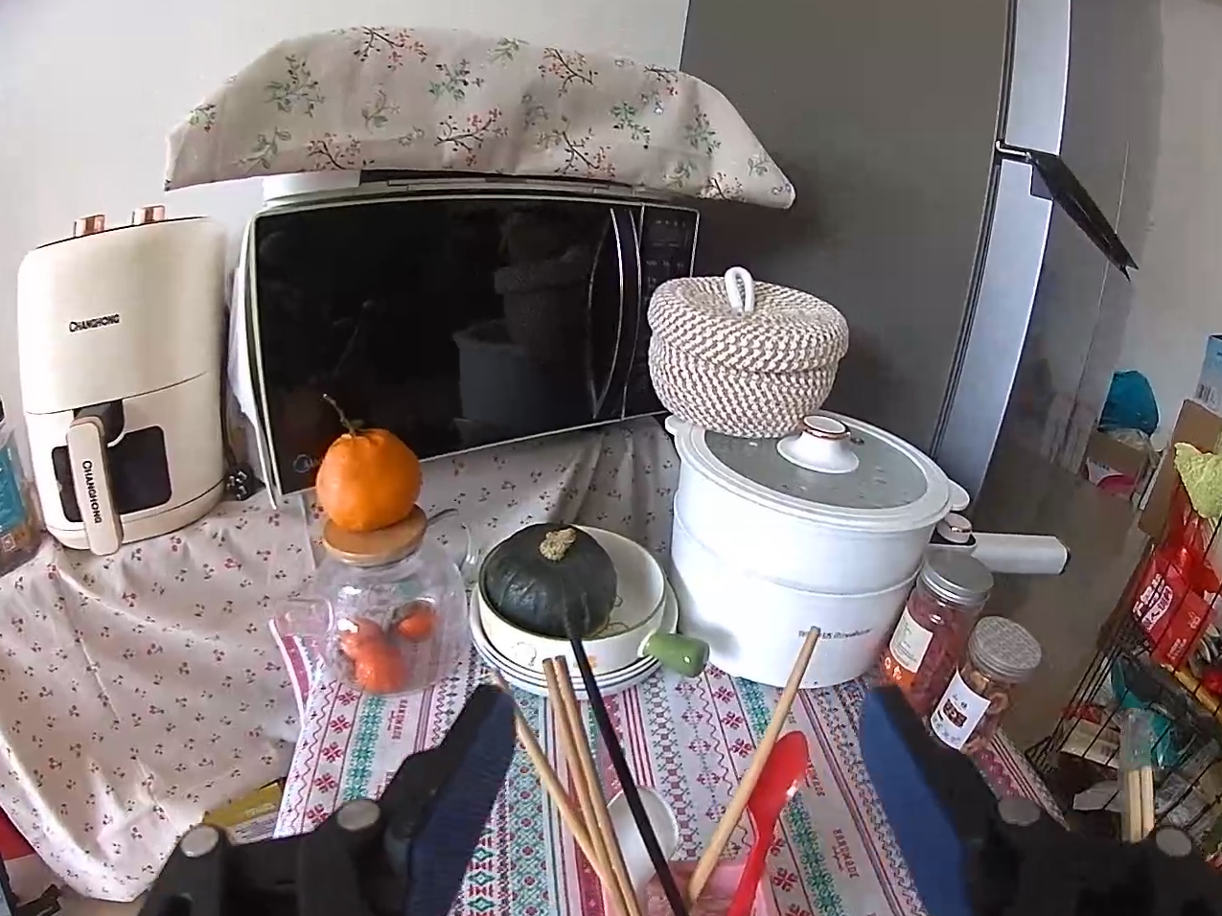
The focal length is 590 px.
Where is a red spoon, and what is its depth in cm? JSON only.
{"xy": [783, 773], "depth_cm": 24.0}
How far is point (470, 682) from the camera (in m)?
0.442
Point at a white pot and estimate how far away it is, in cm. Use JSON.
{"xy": [798, 532], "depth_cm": 39.1}
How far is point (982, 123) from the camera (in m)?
0.443
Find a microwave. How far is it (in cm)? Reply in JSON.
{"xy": [463, 315], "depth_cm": 46.2}
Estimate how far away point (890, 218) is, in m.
0.570
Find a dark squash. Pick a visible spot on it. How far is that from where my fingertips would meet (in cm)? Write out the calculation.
Where the fingertips would meet: pixel (683, 697), depth ≈ 13.1 cm
Dark squash: pixel (548, 579), depth ≈ 41.3 cm
Forward = object depth - fingertip depth = 41.3 - 13.1 = 28.2 cm
Right of the fingertips ≈ -9.7 cm
Down from the fingertips ≈ -1.0 cm
Straight-line distance = √(forward² + right² + down²) = √(28.2² + (-9.7)² + (-1.0)²) = 29.8 cm
